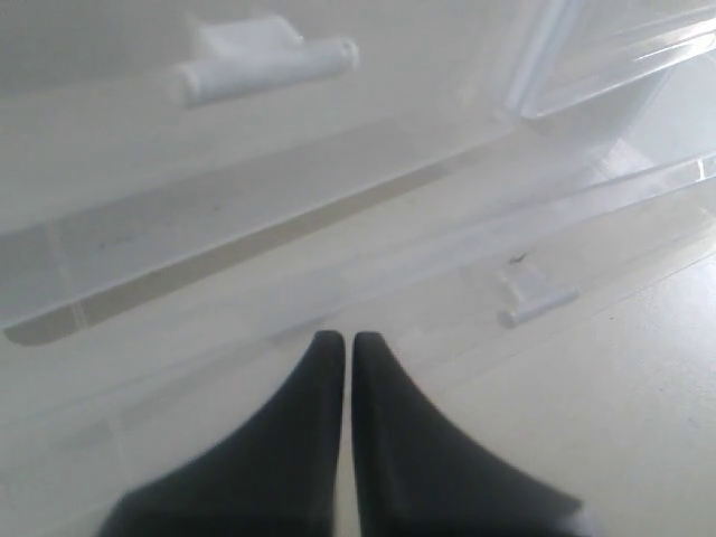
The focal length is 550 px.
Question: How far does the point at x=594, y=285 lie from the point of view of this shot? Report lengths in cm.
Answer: 35.1 centimeters.

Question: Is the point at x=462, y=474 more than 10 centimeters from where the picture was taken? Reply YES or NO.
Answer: NO.

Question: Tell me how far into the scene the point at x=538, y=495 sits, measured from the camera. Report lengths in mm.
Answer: 64 millimeters.

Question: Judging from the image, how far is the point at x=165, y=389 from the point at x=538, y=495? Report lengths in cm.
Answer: 20.7 centimeters.

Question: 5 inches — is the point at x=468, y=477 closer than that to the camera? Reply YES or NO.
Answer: YES.

